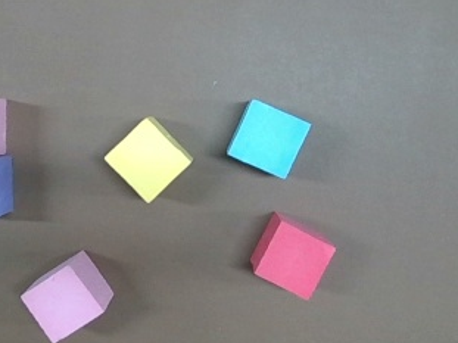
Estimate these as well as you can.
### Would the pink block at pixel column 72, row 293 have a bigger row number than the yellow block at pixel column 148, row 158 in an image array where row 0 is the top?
yes

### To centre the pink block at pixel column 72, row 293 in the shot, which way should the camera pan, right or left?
left

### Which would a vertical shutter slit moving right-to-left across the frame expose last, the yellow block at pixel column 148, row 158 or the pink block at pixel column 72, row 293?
the pink block

